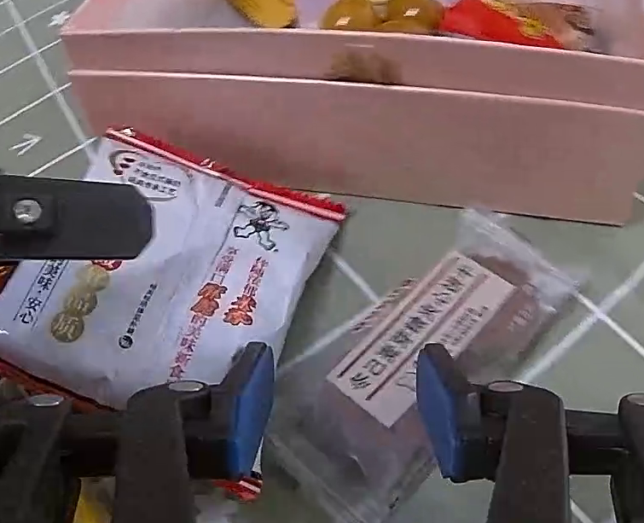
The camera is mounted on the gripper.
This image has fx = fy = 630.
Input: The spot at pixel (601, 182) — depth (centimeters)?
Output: About 18.8cm
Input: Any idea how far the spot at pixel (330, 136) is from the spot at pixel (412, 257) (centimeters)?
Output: About 4.8cm
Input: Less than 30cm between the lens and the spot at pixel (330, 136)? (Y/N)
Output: Y
